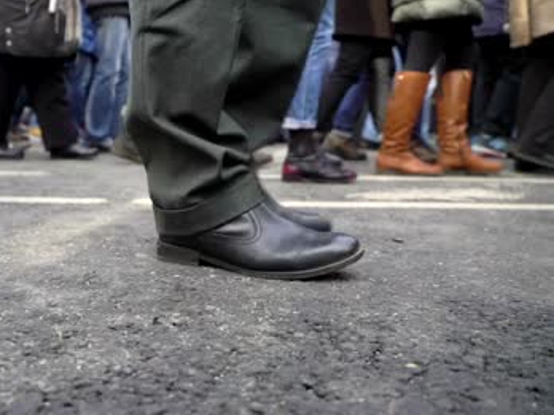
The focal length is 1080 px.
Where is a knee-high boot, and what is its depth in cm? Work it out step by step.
Position in the image: (459, 126)
Opposite edges: (448, 72), (468, 172)
Size in pixels = √((468 − 448)² + (172 − 72)²) = 102 px
Physical size ≈ 38.5 cm
Distance from the camera = focal length × physical size ÷ size in pixels = 1080 × 38.5 ÷ 102 = 407.6 cm
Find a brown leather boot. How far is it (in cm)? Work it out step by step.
Position in the image: (405, 127)
Opposite edges: (401, 172), (408, 72)
Size in pixels = √((408 − 401)² + (172 − 72)²) = 100 px
Physical size ≈ 37.1 cm
Distance from the camera = focal length × physical size ÷ size in pixels = 1080 × 37.1 ÷ 100 = 400.7 cm
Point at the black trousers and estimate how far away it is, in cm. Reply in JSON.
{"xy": [39, 96], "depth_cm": 466.5}
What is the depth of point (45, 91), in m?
4.65
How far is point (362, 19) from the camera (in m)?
3.85
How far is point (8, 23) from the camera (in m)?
4.30
